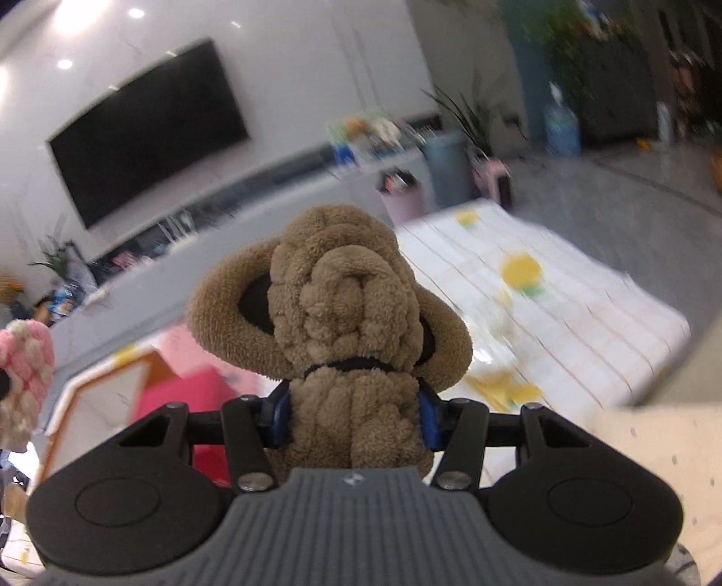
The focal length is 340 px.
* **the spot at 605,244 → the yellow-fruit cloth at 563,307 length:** 4 ft
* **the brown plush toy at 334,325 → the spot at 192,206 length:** 7 ft
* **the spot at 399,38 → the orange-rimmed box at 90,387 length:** 7 ft
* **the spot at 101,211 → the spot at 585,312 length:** 7 ft
